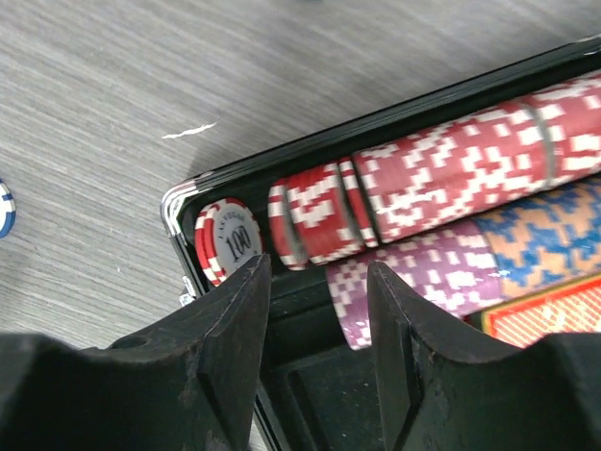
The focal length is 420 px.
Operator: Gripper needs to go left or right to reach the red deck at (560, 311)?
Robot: Horizontally, the red deck at (560, 311) is offset from the gripper to the right.
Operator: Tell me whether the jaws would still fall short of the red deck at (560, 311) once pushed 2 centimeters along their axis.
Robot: No.
